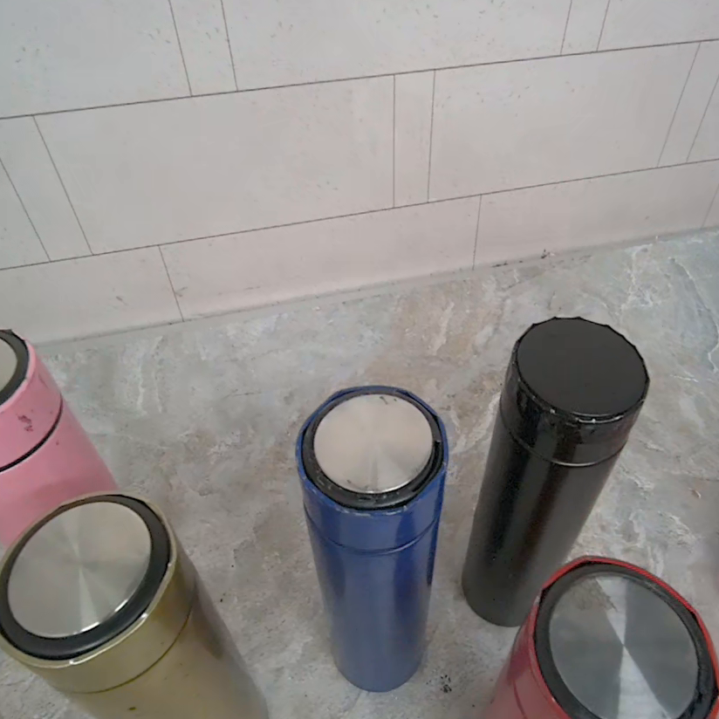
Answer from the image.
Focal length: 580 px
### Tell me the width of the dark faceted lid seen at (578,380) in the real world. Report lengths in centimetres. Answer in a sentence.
I'd say 5.9 centimetres.

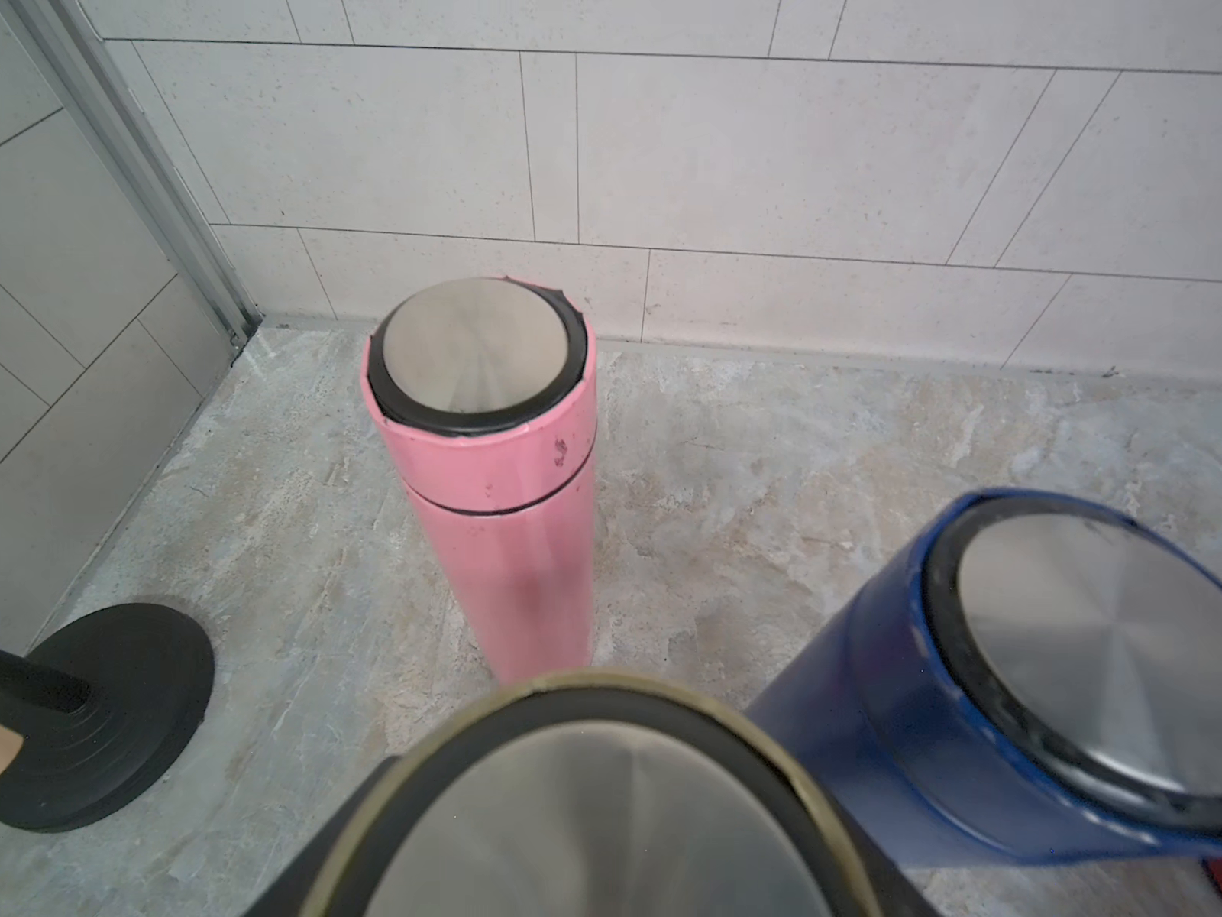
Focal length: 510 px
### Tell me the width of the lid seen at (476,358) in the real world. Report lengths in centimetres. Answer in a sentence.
I'd say 5.5 centimetres.

